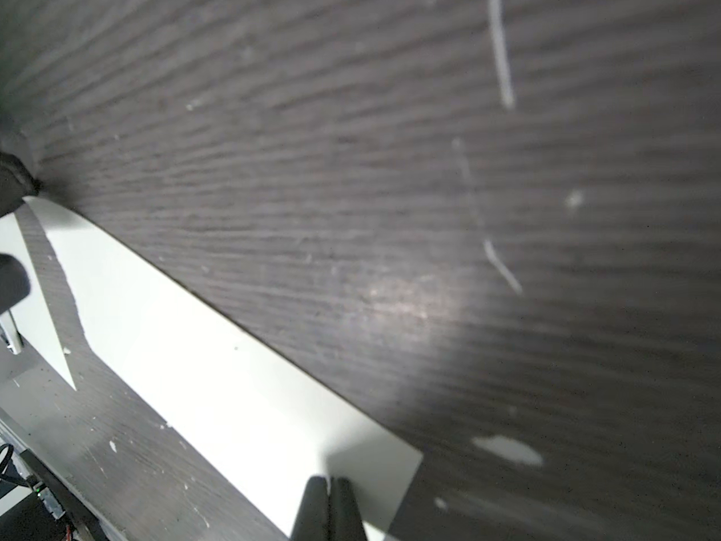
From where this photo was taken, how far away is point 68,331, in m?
0.168m
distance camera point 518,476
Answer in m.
0.064m
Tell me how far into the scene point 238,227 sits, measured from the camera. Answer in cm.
7.7cm
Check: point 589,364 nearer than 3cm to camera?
no
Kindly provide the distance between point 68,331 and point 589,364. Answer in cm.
20.1cm
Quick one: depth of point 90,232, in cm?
11.5cm
